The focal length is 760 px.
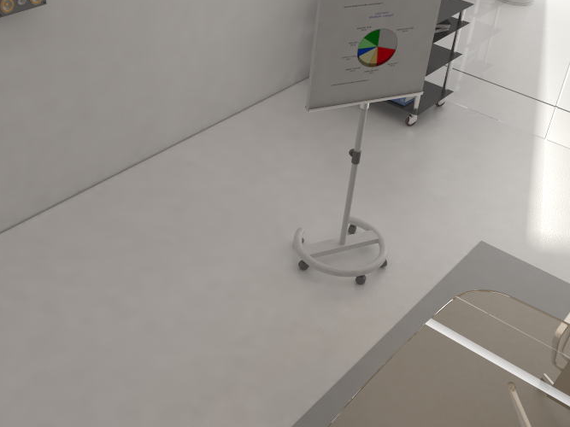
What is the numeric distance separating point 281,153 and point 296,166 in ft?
0.63

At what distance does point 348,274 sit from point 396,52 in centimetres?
123

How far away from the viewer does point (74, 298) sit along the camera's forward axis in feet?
13.1

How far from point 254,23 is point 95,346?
2.73 m

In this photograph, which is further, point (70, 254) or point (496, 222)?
point (496, 222)

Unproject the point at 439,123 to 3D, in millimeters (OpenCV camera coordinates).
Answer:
(1192, -696, 5860)

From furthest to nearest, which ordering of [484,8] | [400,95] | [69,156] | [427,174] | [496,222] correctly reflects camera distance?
[484,8], [427,174], [496,222], [69,156], [400,95]

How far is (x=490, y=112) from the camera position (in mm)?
5982

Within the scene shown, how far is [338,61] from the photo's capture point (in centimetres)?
361

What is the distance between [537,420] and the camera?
8.77 ft

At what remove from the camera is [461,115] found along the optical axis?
5988 mm

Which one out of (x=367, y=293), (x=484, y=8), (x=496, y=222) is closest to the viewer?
(x=367, y=293)

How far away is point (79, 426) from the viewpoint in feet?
11.0

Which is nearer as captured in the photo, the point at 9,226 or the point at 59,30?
the point at 59,30

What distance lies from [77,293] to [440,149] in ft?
9.34

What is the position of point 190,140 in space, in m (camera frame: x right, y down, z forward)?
(-0.67, -0.52, 5.36)

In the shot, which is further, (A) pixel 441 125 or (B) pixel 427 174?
(A) pixel 441 125

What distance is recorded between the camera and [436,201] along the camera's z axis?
4992mm

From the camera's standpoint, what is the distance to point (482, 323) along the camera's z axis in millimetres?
3046

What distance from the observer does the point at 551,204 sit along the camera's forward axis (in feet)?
16.7

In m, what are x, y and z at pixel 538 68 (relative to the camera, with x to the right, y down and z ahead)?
(1.86, -1.06, 5.58)

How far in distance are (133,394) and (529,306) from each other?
181cm

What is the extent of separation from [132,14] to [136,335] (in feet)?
6.26
